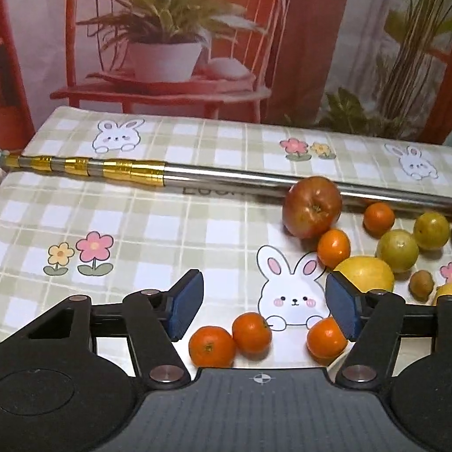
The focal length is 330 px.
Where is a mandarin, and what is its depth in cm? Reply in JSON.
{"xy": [251, 333], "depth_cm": 24.6}
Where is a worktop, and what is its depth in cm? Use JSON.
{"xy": [137, 227], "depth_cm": 33.2}
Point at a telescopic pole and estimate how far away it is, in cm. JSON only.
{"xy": [251, 176], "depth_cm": 37.3}
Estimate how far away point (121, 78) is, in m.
0.58
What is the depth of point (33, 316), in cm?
23.8
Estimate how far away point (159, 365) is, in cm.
6.3
